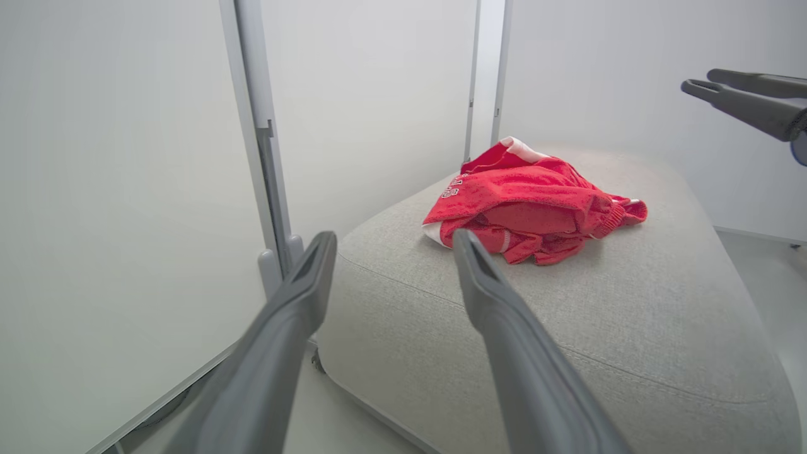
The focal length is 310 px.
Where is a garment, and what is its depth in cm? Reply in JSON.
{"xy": [519, 197], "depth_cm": 33.3}
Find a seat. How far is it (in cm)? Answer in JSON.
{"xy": [643, 308], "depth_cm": 30.5}
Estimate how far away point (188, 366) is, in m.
0.557
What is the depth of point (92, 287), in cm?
41.1
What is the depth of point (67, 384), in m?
0.399
